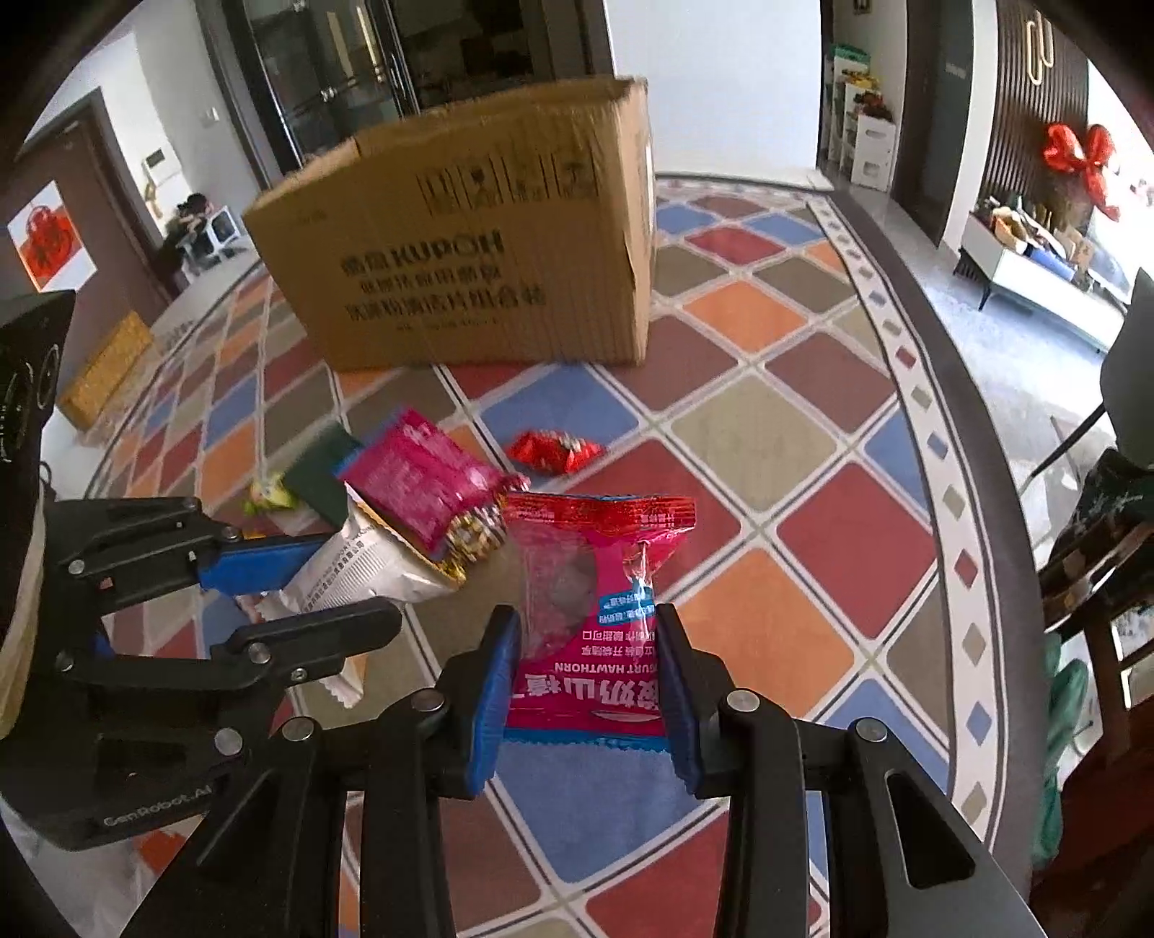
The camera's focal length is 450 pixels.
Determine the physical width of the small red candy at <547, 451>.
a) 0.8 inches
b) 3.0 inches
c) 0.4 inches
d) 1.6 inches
a)
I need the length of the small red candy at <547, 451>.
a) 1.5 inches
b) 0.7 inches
a)
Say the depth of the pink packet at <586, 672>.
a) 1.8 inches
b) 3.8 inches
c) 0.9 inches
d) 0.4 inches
b)
